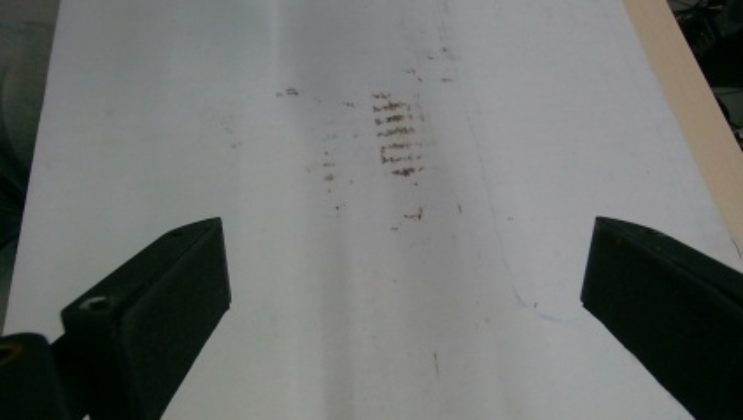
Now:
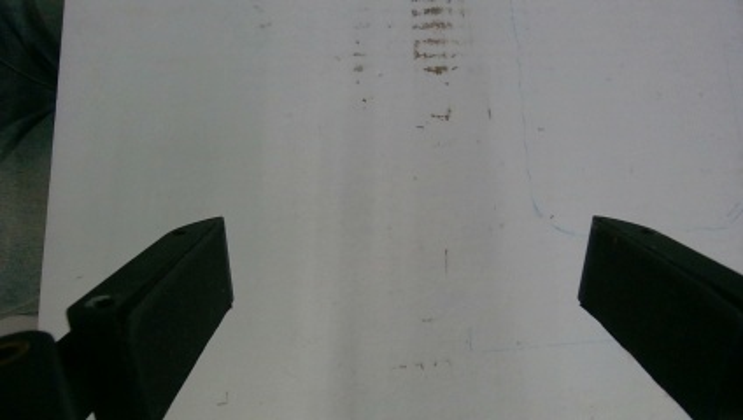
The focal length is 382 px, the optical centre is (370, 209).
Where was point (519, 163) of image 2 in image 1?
[495, 254]
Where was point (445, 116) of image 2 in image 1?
[418, 215]
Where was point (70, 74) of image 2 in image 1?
[36, 209]
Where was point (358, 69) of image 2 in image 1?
[329, 178]
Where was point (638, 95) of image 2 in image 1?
[594, 177]
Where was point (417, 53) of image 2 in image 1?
[384, 158]
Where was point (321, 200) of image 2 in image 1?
[301, 314]
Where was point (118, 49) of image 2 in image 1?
[88, 181]
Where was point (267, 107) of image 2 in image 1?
[240, 224]
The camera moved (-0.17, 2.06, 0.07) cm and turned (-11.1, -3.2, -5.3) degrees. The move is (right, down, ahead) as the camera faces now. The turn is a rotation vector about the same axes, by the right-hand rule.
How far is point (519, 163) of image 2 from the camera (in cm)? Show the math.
In image 1: (495, 254)
Lens distortion: small
Without the rotation = (495, 254) rotated by (11.1, 3.2, 5.3) degrees = (517, 192)
Shift in y = 192 - 163 = 29 px
Pixels from centre = 192 - 209 = -17 px
Depth = (focal length · move down - pixels from centre · move ahead) / shift = (382 · 2.06 - (-17) · 0.07) / 29 = (786.92 - (-1.19)) / 29 = 788.11 / 29 = 27.2 cm
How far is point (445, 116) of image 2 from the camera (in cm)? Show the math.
In image 1: (418, 215)
Lens distortion: small
Without the rotation = (418, 215) rotated by (11.1, 3.2, 5.3) degrees = (443, 146)
Shift in y = 146 - 116 = 30 px
Pixels from centre = 146 - 209 = -63 px
Depth = (focal length · move down - pixels from centre · move ahead) / shift = (382 · 2.06 - (-63) · 0.07) / 30 = (786.92 - (-4.41)) / 30 = 791.33 / 30 = 26.4 cm
